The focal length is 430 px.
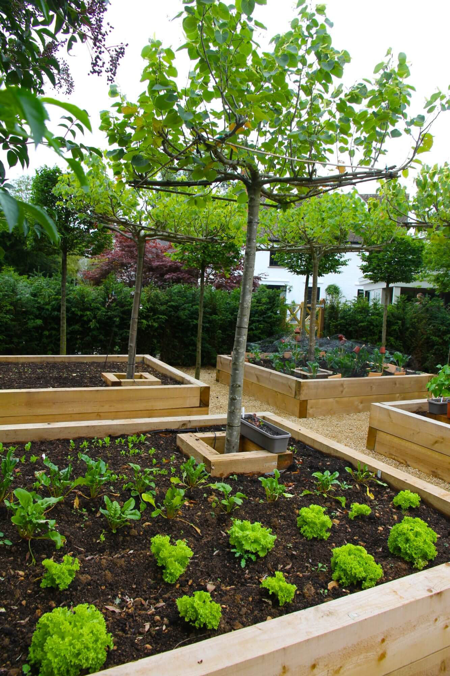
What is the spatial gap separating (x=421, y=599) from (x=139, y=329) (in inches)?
284

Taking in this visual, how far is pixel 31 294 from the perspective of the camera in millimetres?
7301

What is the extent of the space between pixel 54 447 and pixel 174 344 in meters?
6.06

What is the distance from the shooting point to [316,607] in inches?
53.9

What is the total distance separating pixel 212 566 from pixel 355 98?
2.43 metres

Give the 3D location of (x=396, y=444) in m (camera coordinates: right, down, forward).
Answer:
(1.60, 1.00, 4.03)

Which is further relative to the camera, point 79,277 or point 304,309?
point 79,277

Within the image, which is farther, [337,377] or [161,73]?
[337,377]

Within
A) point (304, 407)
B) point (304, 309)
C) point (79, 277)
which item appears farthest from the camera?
point (79, 277)

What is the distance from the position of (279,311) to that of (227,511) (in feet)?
26.5

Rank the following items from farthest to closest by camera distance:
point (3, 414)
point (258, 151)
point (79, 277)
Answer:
point (79, 277)
point (3, 414)
point (258, 151)

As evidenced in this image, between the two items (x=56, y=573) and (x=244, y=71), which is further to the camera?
(x=244, y=71)

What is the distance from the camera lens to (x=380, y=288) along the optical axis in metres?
19.3

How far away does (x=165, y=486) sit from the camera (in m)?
2.27

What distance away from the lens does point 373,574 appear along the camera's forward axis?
1.60m

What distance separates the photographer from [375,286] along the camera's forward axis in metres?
20.3

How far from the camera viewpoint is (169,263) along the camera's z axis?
39.8ft

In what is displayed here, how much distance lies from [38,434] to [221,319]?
6375 millimetres

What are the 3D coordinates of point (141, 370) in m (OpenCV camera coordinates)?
(-1.12, 0.44, 5.80)

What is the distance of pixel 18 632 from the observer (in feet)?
4.20

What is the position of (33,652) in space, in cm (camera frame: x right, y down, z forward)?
(-52, 85, 117)

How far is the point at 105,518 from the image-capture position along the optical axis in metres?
1.92

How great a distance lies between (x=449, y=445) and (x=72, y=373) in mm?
4161
